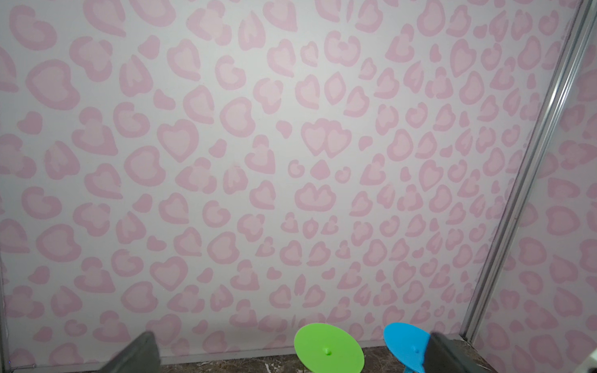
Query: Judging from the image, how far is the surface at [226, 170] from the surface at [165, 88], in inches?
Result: Looks like 7.0 inches.
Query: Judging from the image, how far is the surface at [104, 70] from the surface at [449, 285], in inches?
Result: Looks like 38.8 inches.
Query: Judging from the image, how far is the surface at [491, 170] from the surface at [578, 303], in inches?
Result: Looks like 13.7 inches.
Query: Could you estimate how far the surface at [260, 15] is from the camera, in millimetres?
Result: About 507 millimetres.
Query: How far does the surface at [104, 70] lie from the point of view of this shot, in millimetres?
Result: I'd say 447 millimetres.
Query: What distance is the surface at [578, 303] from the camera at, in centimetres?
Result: The depth is 67.2 centimetres.
